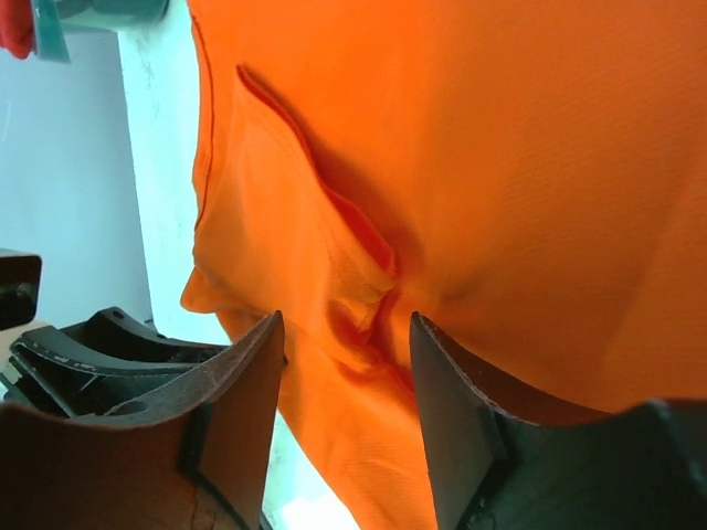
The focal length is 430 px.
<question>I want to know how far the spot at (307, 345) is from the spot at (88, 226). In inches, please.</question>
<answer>18.4</answer>
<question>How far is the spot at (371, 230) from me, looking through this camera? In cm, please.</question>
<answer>16.7</answer>
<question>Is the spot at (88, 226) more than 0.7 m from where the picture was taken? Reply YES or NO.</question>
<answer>NO</answer>
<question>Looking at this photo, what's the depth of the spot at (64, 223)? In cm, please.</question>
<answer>53.0</answer>
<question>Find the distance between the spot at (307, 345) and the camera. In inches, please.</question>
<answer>8.5</answer>
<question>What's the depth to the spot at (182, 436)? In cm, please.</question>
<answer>6.2</answer>
